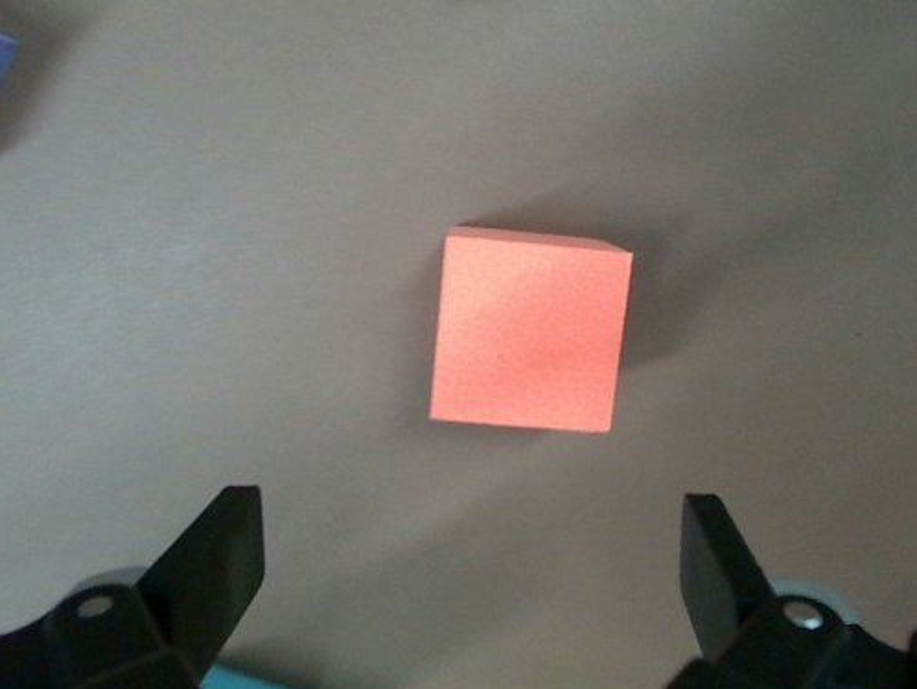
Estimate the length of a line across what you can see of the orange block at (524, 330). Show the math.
Actual span ≈ 5.8 cm
Opposite edges: (437, 322), (621, 339)
Span in pixels = √((621 - 437)² + (339 - 322)²) = 185 px
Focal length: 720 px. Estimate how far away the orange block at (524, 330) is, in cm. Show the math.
Depth = focal length · actual span / span in pixels = 720 · 5.8 / 185 = 22.6 cm
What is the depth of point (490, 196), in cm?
28.1
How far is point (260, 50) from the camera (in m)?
0.270
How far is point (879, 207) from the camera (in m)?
0.289
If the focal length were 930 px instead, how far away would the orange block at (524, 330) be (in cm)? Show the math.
Depth = focal length · actual span / span in pixels = 930 · 5.8 / 185 = 29.2 cm
